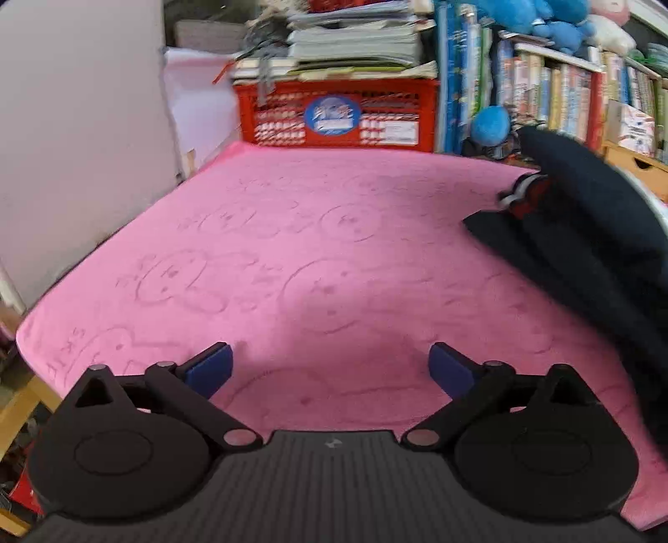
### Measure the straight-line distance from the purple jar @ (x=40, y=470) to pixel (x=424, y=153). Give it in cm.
Purple jar not visible.

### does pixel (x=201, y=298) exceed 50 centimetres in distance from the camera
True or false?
False.

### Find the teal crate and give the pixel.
No teal crate in view.

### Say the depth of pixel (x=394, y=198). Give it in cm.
31.5 centimetres.

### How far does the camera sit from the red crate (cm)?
49.8 centimetres.

